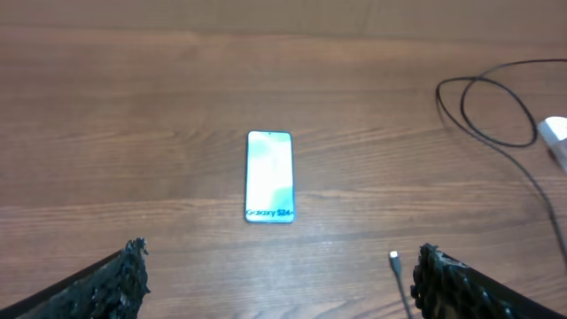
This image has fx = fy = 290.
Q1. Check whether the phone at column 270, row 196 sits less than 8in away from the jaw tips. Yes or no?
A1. no

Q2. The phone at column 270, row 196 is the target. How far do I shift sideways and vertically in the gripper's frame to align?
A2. 0.8in to the left, then 6.8in down

